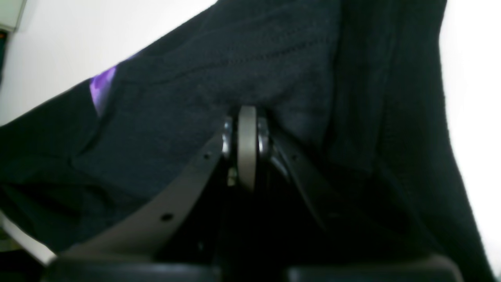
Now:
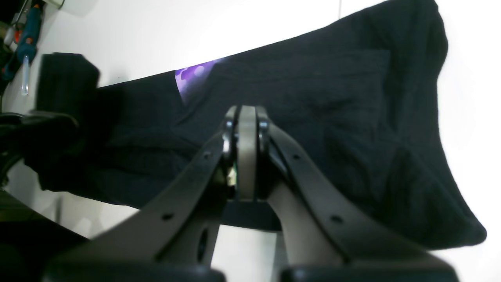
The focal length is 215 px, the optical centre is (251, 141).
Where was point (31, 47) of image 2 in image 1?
out of view
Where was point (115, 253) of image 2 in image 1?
on the gripper
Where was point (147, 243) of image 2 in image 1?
on the gripper
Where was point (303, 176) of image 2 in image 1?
on the gripper
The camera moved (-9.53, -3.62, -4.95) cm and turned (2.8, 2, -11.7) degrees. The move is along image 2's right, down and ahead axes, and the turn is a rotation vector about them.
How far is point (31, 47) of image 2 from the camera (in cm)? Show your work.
In image 1: out of view, so can't triangulate
Depth ~ 50.8 cm
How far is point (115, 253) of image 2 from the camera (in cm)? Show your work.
In image 1: it moves with the camera, so can't triangulate
Depth ~ 4.6 cm
